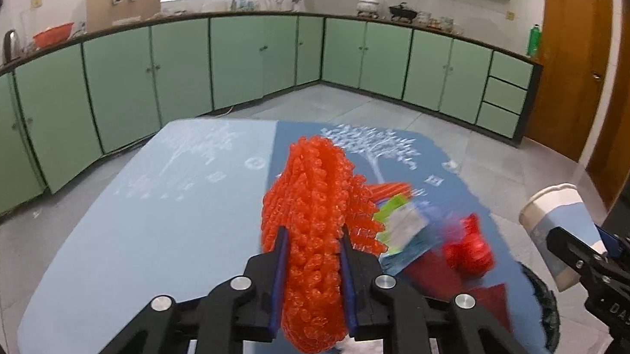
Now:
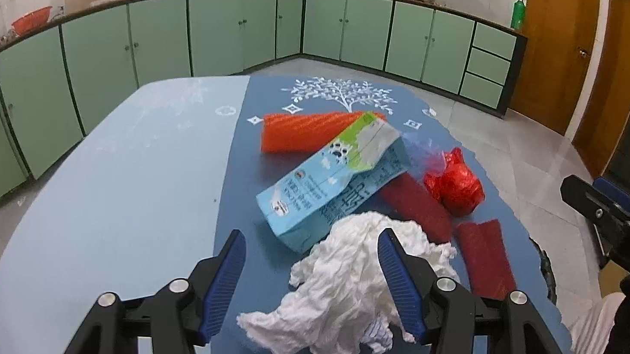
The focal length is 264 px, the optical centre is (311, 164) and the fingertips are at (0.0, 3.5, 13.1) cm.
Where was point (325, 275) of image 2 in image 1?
[359, 350]
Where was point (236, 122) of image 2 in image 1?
[266, 178]
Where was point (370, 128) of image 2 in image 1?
[400, 212]
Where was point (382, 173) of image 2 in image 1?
[408, 253]
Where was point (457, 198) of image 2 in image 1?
[471, 266]
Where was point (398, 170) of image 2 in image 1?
[422, 250]
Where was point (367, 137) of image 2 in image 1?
[396, 220]
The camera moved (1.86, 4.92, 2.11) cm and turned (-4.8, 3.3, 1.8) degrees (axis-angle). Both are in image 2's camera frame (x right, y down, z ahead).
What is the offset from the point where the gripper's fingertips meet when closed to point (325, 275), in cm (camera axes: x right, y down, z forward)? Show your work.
In image 1: (359, 350)
Lens distortion: too large to triangulate
Depth: about 12.8 cm
Right of the camera: about 0.7 cm
Down from the camera: about 5.7 cm
From the fingertips = (right, down, depth) - fingertips = (0.7, 5.7, 12.8) - (0.0, 3.5, 13.1) = (0.7, 2.2, -0.3) cm
Between the fingers? no
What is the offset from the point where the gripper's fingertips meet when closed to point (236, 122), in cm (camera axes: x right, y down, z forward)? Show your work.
In image 1: (266, 178)
Lens distortion: small
With the camera's turn undone = (266, 178) rotated by (4.8, -3.3, -1.8) degrees = (250, 158)
Parallax in y = 158 - 122 = 36 px
Pixels from centre = 158 - 164 = -6 px
Depth = (focal length * move down - pixels from centre * move ahead) / parallax = (264 * 4.92 - (-6) * 2.11) / 36 = (1298.88 - (-12.66)) / 36 = 1311.54 / 36 = 36.4 cm
Right of the camera: about -10.9 cm
Down from the camera: about -6.0 cm
From the fingertips = (right, down, depth) - fingertips = (-10.9, -6.0, 36.4) - (0.0, 3.5, 13.1) = (-10.9, -9.5, 23.3) cm
Between the fingers? no
